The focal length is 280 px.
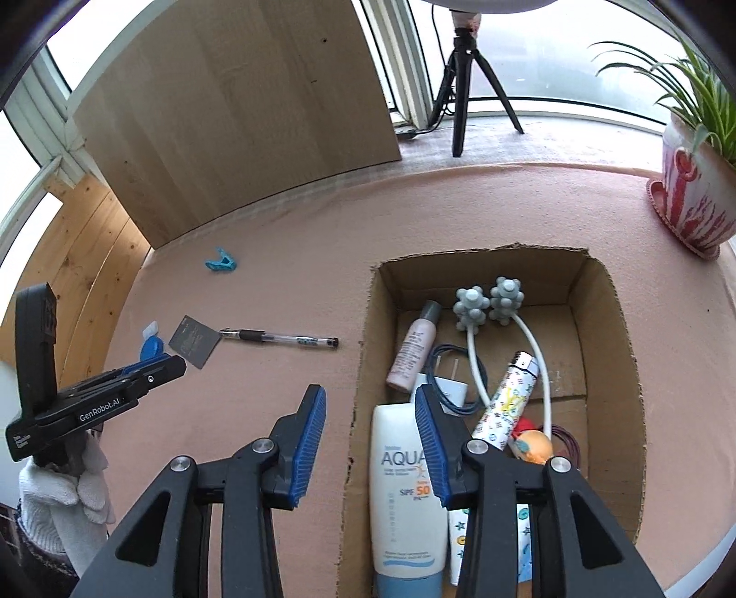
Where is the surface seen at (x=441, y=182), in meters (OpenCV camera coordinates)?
(0.089, -0.168, 0.313)

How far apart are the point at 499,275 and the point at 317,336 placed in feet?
0.54

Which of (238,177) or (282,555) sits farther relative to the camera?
(238,177)

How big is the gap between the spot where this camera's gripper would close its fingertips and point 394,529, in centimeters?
8.6

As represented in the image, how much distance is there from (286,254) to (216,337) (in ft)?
0.43

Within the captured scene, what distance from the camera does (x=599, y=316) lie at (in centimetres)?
15.2

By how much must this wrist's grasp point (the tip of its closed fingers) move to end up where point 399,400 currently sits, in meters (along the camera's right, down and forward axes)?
(0.020, 0.022, 0.070)

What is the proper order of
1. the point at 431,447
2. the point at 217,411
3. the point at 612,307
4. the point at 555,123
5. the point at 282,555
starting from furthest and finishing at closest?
the point at 555,123 > the point at 217,411 > the point at 282,555 > the point at 612,307 > the point at 431,447

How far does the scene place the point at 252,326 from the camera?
290 millimetres

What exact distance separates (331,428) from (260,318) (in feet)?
0.48

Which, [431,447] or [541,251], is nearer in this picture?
[431,447]

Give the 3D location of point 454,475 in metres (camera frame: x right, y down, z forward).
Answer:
(0.024, 0.043, 0.068)

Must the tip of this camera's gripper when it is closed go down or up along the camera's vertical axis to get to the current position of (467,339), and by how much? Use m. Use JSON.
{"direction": "up", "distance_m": 0.021}

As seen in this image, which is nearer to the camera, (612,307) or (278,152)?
(612,307)

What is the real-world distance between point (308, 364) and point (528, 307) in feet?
0.65

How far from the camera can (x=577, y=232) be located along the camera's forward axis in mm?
230

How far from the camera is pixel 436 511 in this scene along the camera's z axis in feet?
0.43

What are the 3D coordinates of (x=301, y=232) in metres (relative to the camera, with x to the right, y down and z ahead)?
(-0.085, -0.110, 0.339)

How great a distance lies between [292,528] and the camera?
0.596 feet

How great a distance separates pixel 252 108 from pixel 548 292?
0.43 meters

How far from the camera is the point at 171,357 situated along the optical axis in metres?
0.20

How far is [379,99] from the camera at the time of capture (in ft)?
0.96

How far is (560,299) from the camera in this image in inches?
7.70

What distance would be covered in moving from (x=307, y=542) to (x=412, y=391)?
15.4cm

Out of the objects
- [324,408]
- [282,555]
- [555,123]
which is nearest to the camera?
[324,408]

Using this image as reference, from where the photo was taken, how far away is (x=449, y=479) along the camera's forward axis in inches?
2.64

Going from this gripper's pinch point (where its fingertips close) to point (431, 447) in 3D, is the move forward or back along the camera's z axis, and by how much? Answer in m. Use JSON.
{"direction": "back", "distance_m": 0.044}
